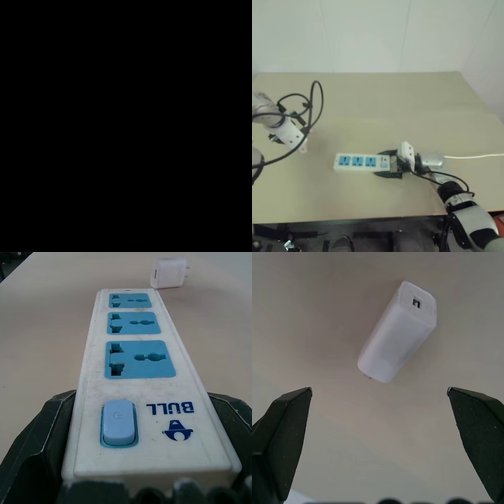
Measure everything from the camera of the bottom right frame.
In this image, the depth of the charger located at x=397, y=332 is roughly 4.5 inches.
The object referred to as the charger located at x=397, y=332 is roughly 2.5 inches long.
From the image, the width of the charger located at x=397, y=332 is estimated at 1.1 inches.
